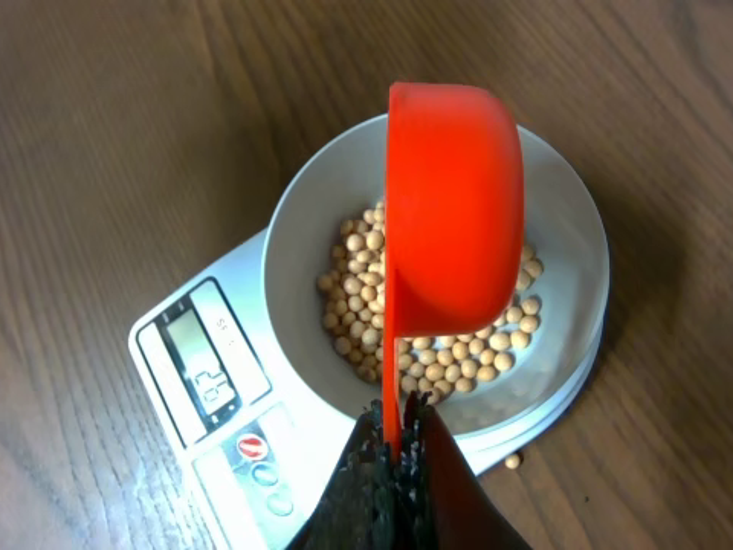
Along the camera's viewing axis, the spot at pixel (588,449) is 22.0 cm out.
In the real scene, the spot at pixel (695,101) and the spot at pixel (416,34) are separated by 15.8 cm, point to point.
The range from the camera to the spot at pixel (721,237) is 23.1 cm.
Of the two, the spot at pixel (416,34) and the spot at pixel (674,504), the farther is the spot at pixel (416,34).
The z-distance from the camera to the spot at pixel (695,101) is 25.0 cm.
The distance from the spot at pixel (309,109) to the spot at pixel (674,504) is 27.3 cm.
The depth of the spot at pixel (40,474) is 27.0 cm.
